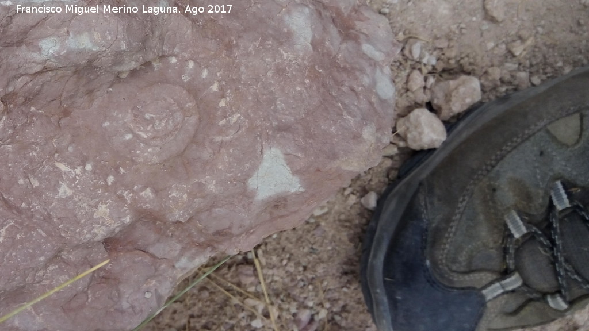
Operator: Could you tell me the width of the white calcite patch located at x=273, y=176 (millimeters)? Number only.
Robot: 20
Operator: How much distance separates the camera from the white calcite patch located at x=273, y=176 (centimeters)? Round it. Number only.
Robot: 27
